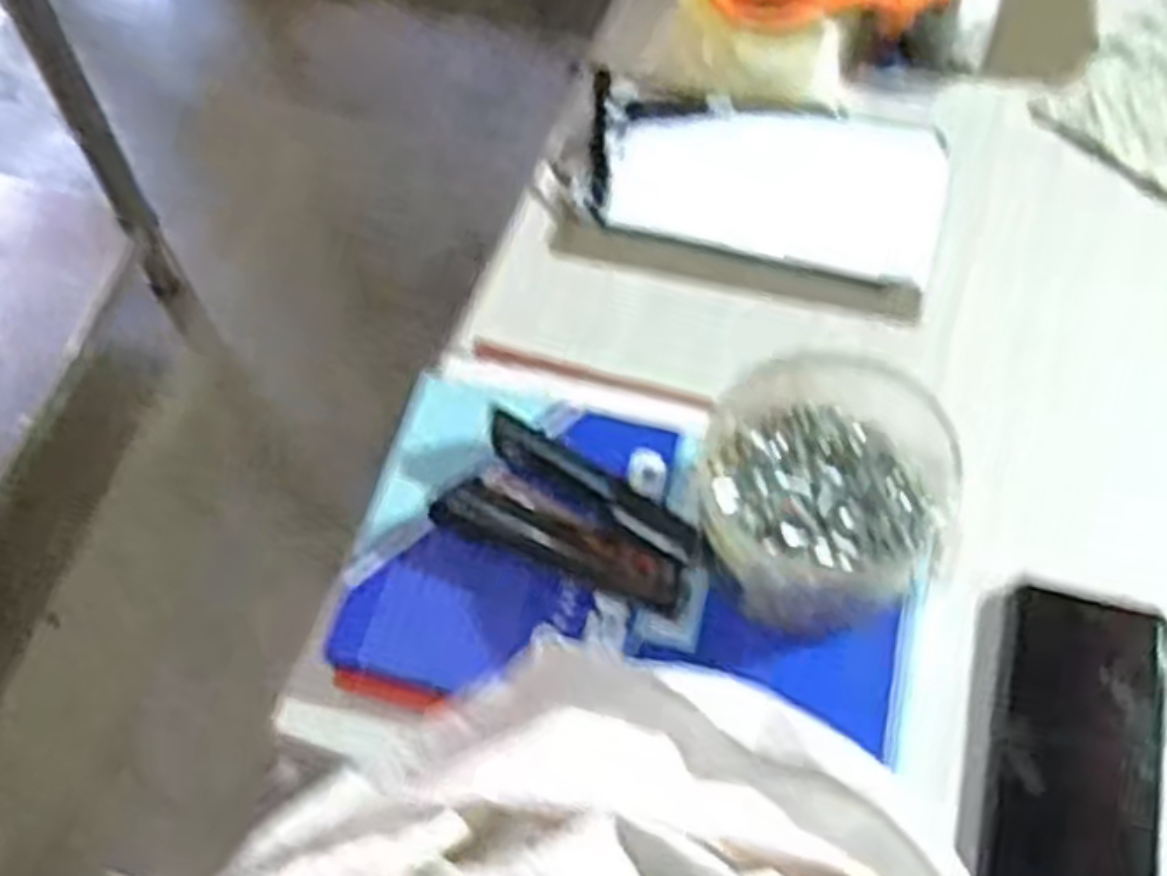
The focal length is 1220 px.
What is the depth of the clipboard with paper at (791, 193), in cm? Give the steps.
Edges: (588, 150), (944, 214)
Actual size ≈ 22.8 cm
Apparent size = √((944 − 588)² + (214 − 150)²) = 362 px
Distance from the camera = focal length × actual size ÷ apparent size = 1220 × 22.8 ÷ 362 = 76.8 cm
